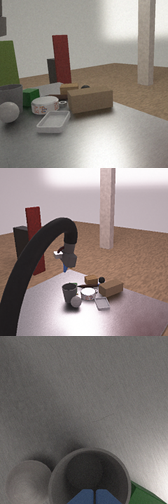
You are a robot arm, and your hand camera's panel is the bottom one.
How much farther forward along the gripper's axis is the ball than the fingertips? about 4.2 inches
How much farther forward along the gripper's axis is the cup than the fingertips? about 6.5 inches
How much farther forward along the gripper's axis is the block than the fingertips? about 4.9 inches
Does the ball lie on the left-hand or right-hand side of the gripper? left
How far across, left or right, is the block from the jaws? 2.4 inches to the right
Looking at the image, how far left or right of the fingertips is the cup? 0.3 inches to the left
vertical offset, wrist-cam image, gripper line to the block 3.0 inches down
